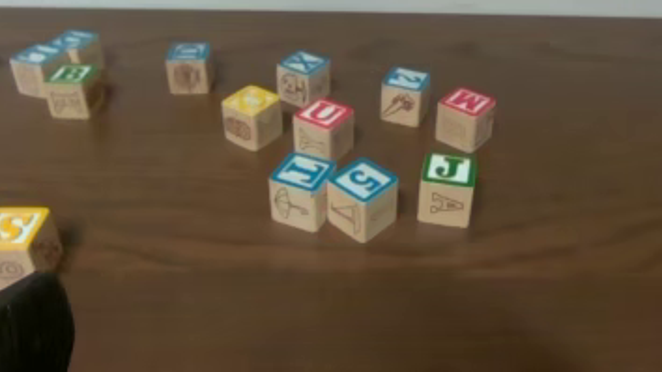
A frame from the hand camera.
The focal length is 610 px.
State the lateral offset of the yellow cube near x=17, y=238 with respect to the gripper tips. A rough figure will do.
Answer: Left: 17 cm.
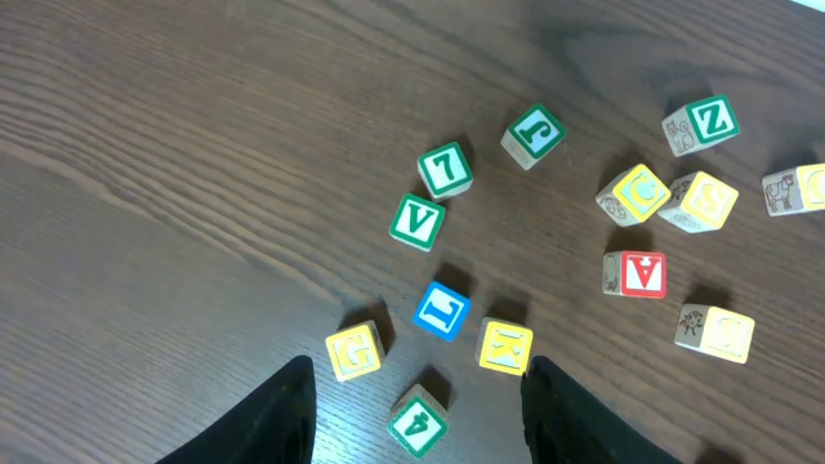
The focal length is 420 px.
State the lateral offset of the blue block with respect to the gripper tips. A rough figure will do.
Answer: Right: 2 cm.
